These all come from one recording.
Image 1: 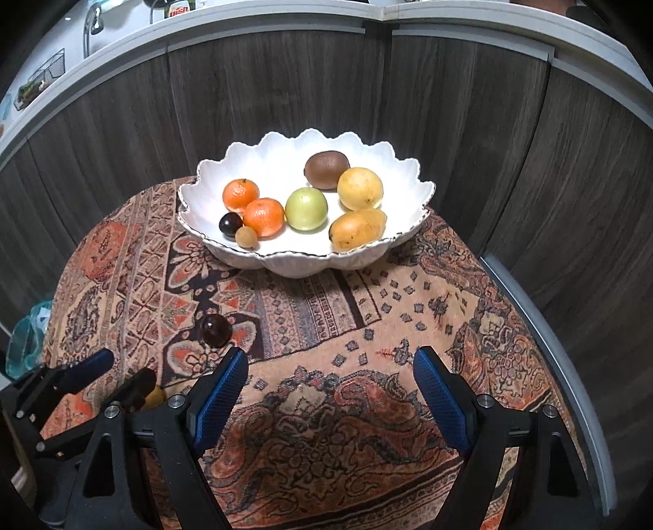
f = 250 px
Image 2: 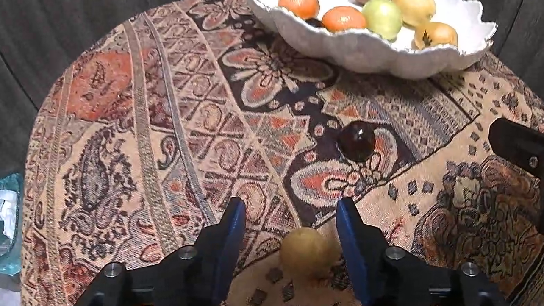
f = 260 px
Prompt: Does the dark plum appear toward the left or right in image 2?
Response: right

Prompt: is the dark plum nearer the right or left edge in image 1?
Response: left

